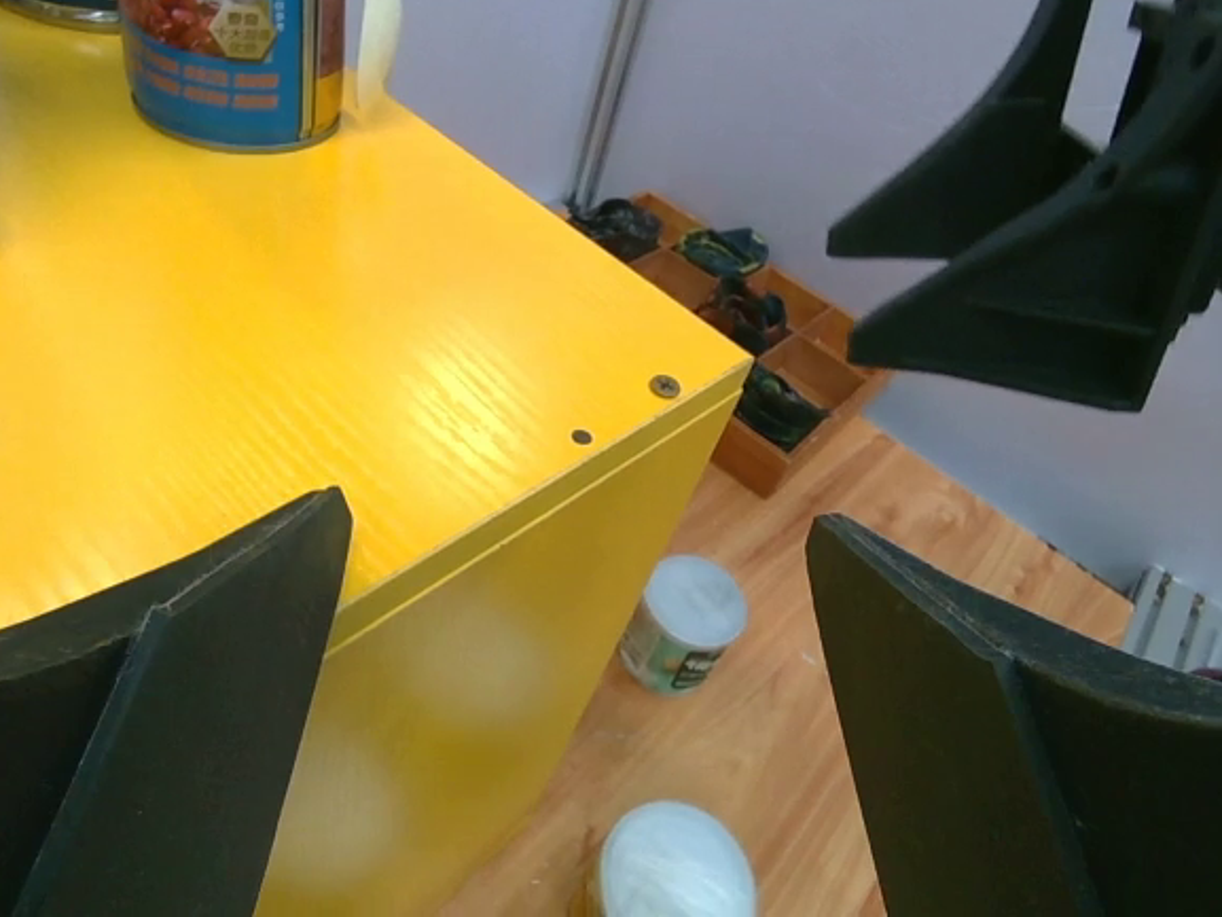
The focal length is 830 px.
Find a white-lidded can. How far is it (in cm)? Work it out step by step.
Pixel: (672, 862)
Edges: (598, 858), (746, 858)
Apparent size = 746 - 598 = 148 px
True size: about 7.2 cm
Distance from the camera = focal length * true size / apparent size = 830 * 7.2 / 148 = 40.4 cm
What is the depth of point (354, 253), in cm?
22.9
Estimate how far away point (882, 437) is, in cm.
81.2
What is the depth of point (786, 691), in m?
0.572
